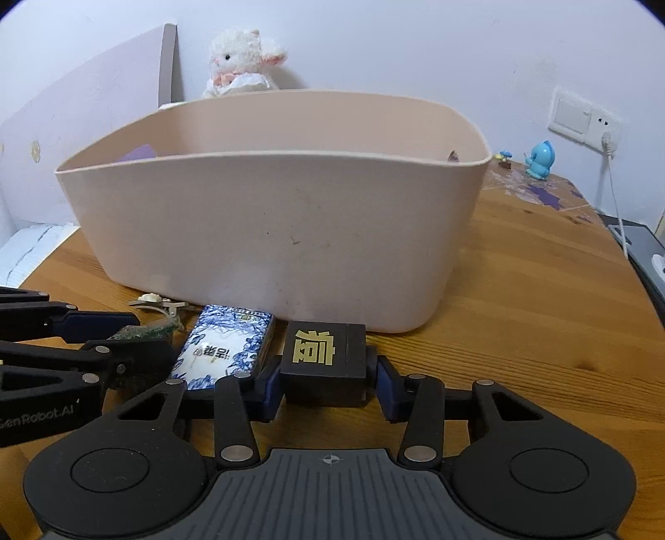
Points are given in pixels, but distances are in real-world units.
Between the spot at (514, 462) and the spot at (299, 349), the distance is 0.095 m.
From the spot at (423, 323) to the spot at (100, 287) it is 0.278 m.
Between the spot at (514, 462) and the spot at (510, 264), the one that lies farther from the camera is the spot at (510, 264).
The spot at (423, 323) is at a depth of 0.203 m.
Between the spot at (328, 230) and the spot at (498, 355), the object deeper in the scene is the spot at (498, 355).
